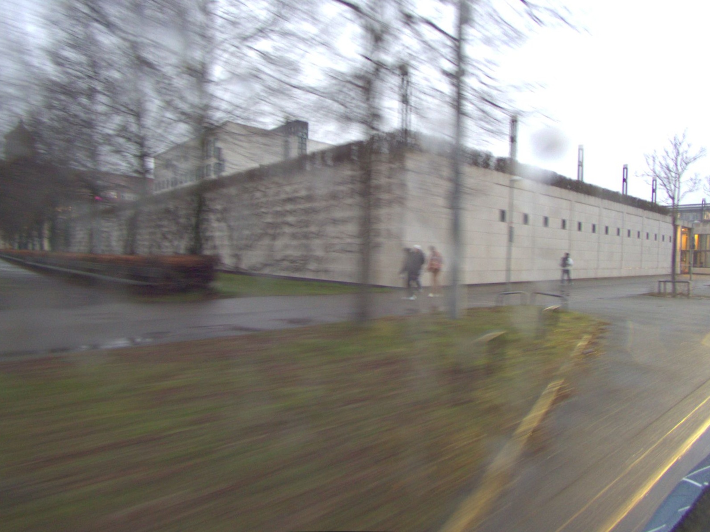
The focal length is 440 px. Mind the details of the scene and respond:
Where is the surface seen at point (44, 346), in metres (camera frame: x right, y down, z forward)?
(-4.45, 1.11, 6.20)

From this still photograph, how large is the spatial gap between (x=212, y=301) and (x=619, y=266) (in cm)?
3229

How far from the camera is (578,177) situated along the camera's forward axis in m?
29.5

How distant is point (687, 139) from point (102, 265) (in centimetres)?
2432

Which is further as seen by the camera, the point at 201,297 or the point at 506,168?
the point at 506,168

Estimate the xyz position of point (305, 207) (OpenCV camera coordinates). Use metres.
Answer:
(-2.58, -2.90, 22.67)

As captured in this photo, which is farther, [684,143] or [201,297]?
[684,143]

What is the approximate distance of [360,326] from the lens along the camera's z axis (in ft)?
23.6

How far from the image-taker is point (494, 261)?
2196 cm

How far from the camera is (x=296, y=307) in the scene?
440 inches

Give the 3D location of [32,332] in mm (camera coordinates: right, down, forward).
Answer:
(-5241, 1040, 7025)

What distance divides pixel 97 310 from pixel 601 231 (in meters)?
31.6

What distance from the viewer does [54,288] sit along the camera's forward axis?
14.0 metres

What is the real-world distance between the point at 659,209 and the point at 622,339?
38.5m

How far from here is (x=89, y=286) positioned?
49.8 ft

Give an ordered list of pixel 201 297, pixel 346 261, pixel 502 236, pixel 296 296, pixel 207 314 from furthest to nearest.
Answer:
pixel 502 236, pixel 346 261, pixel 296 296, pixel 201 297, pixel 207 314

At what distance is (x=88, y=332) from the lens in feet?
23.7

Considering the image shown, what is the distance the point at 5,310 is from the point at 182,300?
369 cm

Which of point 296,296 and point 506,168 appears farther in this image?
point 506,168

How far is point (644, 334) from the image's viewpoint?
8864mm

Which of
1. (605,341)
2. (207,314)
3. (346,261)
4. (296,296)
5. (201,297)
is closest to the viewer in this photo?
(605,341)

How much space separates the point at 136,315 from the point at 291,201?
15363mm

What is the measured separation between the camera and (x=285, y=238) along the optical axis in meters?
24.1
